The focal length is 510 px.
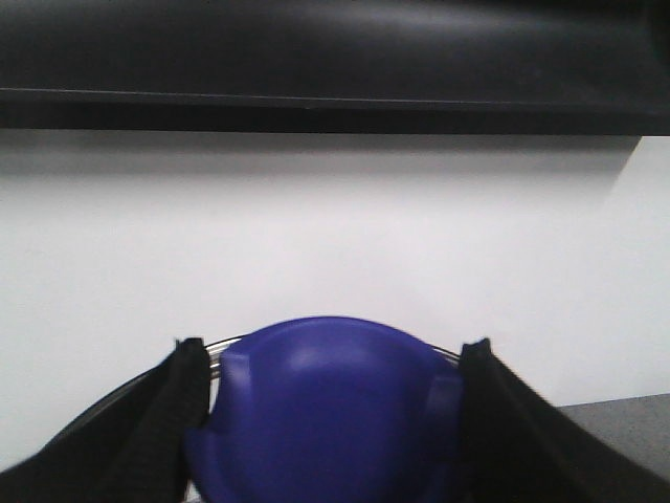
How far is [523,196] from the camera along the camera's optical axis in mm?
445

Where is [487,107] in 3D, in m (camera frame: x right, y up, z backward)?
(0.097, 0.079, -0.333)

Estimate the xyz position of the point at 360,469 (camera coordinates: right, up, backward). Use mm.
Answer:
(5, -48, -104)

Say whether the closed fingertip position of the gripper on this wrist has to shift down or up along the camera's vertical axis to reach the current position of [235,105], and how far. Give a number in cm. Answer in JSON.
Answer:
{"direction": "up", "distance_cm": 10.5}

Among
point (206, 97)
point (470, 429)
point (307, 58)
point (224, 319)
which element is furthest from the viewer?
point (224, 319)

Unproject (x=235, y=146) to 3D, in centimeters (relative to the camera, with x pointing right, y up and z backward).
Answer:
(-7.3, 6.1, -37.5)

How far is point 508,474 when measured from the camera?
0.085 meters

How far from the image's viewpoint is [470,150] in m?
0.418

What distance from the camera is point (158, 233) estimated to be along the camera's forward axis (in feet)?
1.268

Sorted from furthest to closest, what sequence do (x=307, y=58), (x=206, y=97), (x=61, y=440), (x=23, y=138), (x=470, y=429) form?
1. (x=23, y=138)
2. (x=307, y=58)
3. (x=206, y=97)
4. (x=470, y=429)
5. (x=61, y=440)

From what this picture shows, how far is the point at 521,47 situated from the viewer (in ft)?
1.145

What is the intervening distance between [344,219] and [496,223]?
0.448 ft

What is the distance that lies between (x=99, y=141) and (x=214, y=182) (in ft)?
0.261

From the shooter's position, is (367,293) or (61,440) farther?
(367,293)

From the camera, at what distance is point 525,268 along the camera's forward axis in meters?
0.473

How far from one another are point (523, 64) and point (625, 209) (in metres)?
0.205

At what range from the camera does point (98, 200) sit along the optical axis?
36.8 cm

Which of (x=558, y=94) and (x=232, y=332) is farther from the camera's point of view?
(x=232, y=332)

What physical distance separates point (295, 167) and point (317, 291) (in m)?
0.110

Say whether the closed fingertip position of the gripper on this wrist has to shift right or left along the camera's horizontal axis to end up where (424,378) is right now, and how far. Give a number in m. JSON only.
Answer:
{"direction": "right", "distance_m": 0.020}

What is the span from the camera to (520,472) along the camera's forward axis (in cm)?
8.1

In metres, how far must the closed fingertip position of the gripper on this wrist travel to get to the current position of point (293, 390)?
0.009

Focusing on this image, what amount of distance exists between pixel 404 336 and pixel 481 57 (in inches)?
10.76

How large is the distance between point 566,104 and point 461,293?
0.190m

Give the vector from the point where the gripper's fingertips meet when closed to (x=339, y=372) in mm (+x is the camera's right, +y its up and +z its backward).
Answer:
(1, 1, -2)

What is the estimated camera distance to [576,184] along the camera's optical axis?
1.482 ft

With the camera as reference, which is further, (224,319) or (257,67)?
(224,319)
